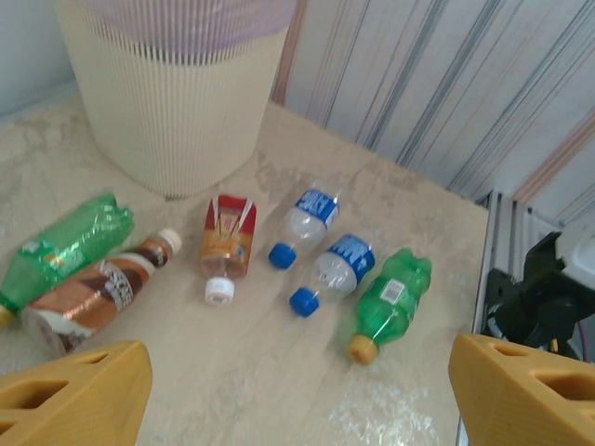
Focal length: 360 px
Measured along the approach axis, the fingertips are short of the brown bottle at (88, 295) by 18.9 cm.
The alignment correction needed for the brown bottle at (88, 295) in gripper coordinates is 18.6 cm to the left and 13.0 cm down.
